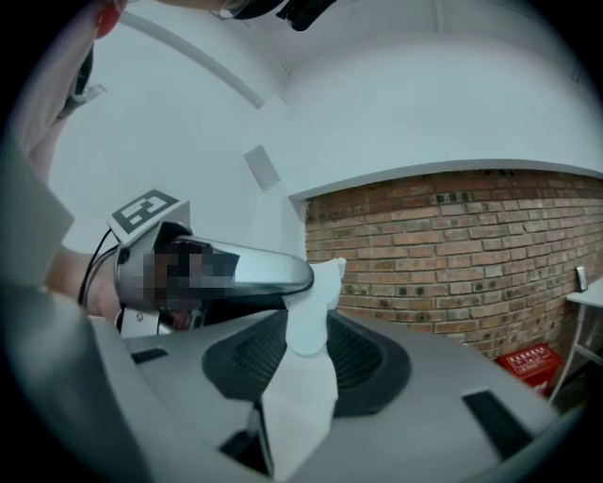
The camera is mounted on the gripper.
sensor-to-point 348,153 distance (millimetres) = 606
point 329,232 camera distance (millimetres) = 788
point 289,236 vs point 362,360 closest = point 362,360
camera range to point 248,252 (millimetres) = 96
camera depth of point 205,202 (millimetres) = 526
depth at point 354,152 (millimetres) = 589
